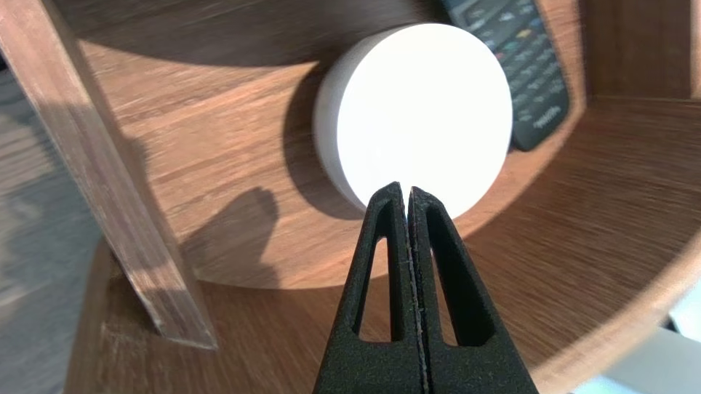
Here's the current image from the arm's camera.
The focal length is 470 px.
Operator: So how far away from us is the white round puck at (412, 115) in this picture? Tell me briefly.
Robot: Close to 6.5 in.
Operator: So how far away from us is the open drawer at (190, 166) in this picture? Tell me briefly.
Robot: Close to 7.3 in.
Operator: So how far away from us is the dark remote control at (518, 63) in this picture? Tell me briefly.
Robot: Close to 8.5 in.
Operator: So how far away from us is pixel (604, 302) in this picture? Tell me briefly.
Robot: Close to 6.9 in.
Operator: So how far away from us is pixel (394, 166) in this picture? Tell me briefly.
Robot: Close to 6.5 in.
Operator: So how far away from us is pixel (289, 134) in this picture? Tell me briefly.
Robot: Close to 7.8 in.
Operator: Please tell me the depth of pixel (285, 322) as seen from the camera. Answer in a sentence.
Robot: It's roughly 7.2 in from the lens.
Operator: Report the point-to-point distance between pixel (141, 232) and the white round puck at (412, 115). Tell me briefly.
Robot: Around 3.7 in.
